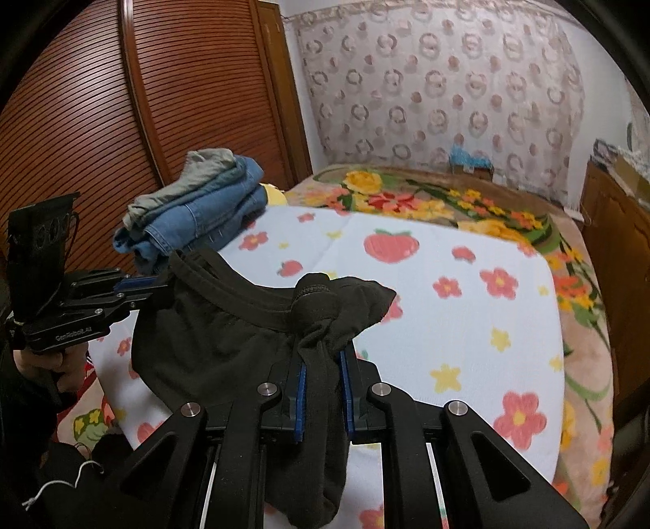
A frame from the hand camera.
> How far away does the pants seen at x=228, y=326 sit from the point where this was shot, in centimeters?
16.2
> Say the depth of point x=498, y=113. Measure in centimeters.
119.7
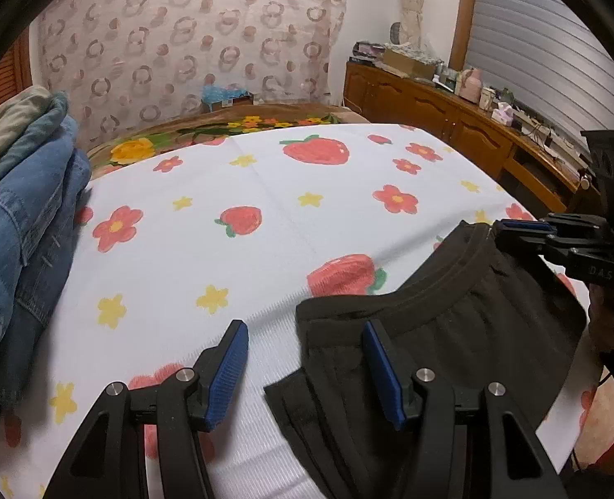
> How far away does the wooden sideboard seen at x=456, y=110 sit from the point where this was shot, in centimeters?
105.5
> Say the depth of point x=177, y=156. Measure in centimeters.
26.2
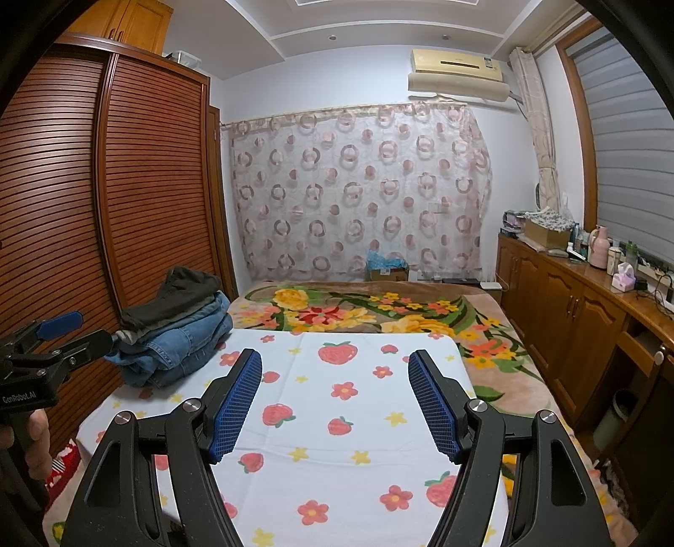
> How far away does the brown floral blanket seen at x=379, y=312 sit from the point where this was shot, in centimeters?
134.3
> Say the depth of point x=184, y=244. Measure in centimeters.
112.8
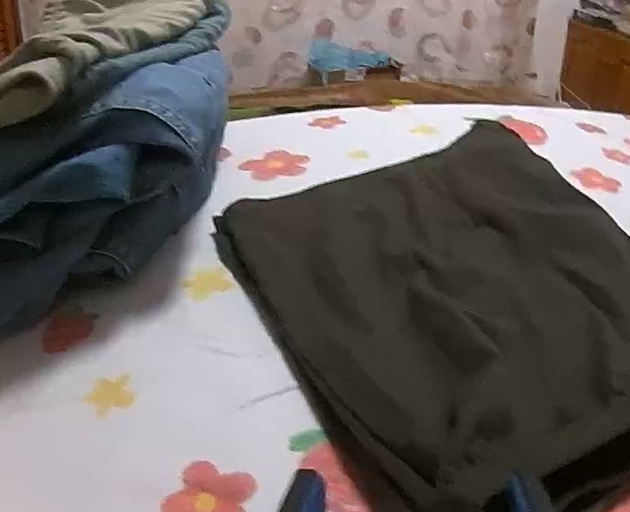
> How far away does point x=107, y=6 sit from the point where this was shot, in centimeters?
34.1
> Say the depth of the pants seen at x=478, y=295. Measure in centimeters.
22.8
